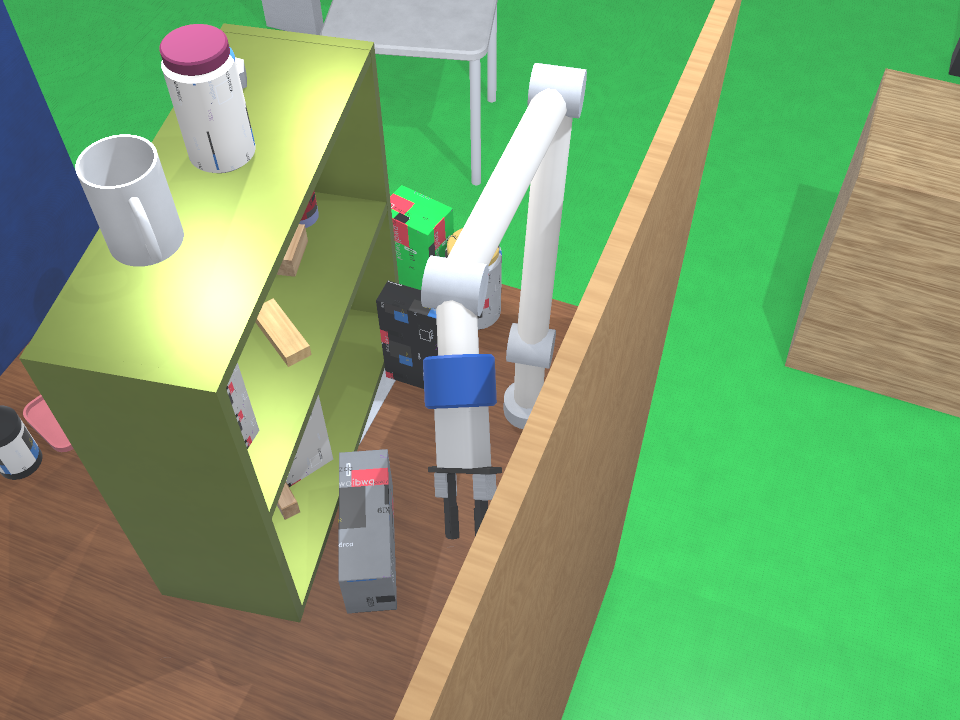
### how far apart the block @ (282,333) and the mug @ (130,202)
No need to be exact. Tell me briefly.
It comes to 0.3 metres.

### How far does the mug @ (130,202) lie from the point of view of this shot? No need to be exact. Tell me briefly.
0.9 metres or so.

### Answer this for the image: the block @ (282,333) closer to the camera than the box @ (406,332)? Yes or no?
yes

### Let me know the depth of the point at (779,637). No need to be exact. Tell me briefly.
I'd estimate 2.1 metres.

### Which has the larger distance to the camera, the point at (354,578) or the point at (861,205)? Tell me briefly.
The point at (861,205) is deeper.

